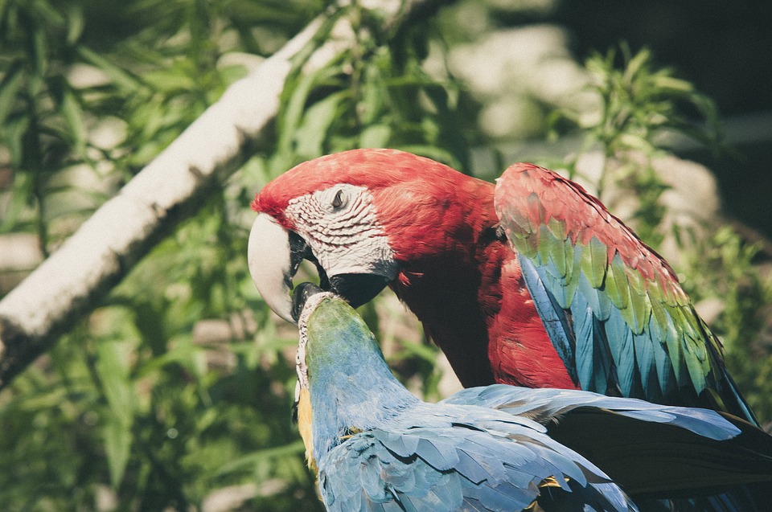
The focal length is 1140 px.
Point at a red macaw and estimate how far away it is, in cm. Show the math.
Pixel: (494, 274)
Edges: (264, 190), (751, 415)
Span in the image = √((751 - 264)² + (415 - 190)²) = 536 px
Actual span ≈ 38.0 cm
Distance from the camera = focal length × actual span / span in the image = 1140 × 38.0 / 536 = 80.8 cm
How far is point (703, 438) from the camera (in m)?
0.653
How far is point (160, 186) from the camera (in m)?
0.922
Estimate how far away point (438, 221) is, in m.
0.784
